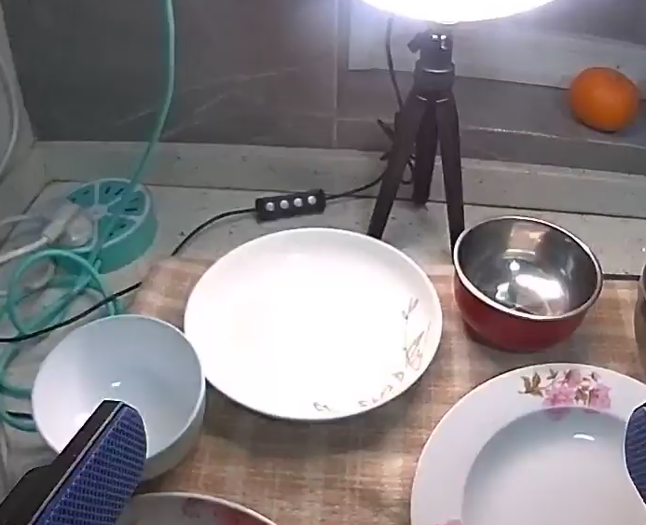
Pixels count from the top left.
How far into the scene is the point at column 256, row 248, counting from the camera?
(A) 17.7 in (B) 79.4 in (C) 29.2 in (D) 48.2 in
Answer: A
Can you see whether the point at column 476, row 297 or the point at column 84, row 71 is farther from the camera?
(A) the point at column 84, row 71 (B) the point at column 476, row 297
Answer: A
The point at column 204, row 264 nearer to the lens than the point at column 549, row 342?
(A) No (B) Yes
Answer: A
